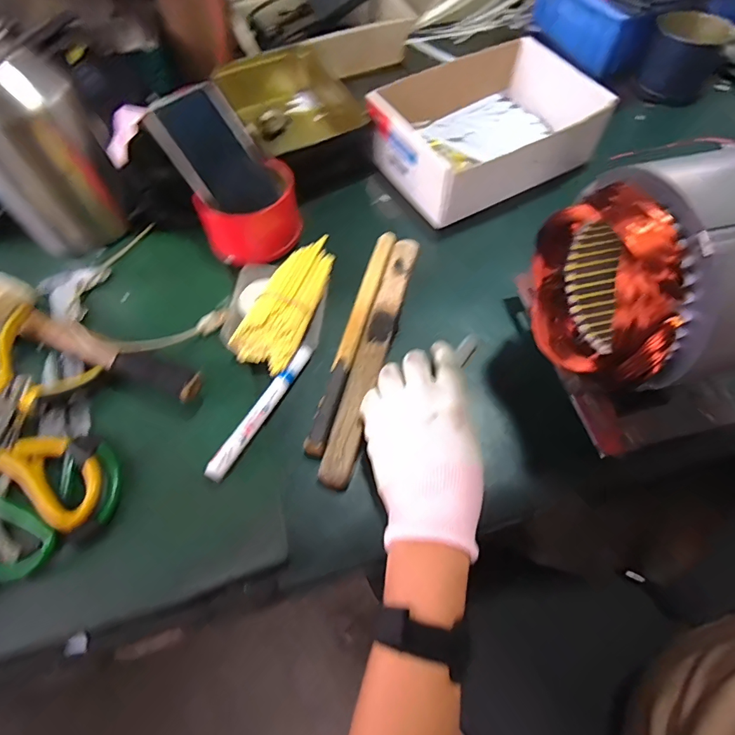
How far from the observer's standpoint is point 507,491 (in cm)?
38.3

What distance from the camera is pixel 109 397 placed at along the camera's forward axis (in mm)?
418

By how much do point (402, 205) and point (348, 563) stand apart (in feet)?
1.376

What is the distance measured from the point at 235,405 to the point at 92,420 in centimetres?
13.4

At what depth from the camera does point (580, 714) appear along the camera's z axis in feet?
1.272

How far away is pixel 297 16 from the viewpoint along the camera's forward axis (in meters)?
0.706

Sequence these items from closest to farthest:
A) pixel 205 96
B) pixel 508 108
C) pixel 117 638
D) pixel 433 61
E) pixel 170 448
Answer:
1. pixel 117 638
2. pixel 170 448
3. pixel 205 96
4. pixel 508 108
5. pixel 433 61

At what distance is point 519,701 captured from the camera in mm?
413

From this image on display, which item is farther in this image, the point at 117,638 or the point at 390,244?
the point at 390,244

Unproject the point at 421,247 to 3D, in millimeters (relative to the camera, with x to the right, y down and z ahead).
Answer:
(62, -138, 502)

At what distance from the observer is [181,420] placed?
405mm

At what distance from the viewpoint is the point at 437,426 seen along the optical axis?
0.333 metres

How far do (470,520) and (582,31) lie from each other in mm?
758

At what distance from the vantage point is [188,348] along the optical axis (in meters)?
0.427

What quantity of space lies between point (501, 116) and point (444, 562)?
1.956 ft

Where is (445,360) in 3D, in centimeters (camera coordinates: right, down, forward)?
(6.6, -0.6, 37.1)

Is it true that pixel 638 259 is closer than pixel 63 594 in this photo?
Yes

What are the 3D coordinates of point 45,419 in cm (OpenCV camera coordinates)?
(-30.0, 4.9, 40.6)

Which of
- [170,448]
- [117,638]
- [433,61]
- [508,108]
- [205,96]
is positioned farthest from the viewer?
[433,61]

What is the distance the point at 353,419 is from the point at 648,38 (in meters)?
0.684

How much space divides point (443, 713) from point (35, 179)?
0.583 metres

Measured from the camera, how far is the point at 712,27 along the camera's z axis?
59.3 centimetres

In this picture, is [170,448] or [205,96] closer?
[170,448]
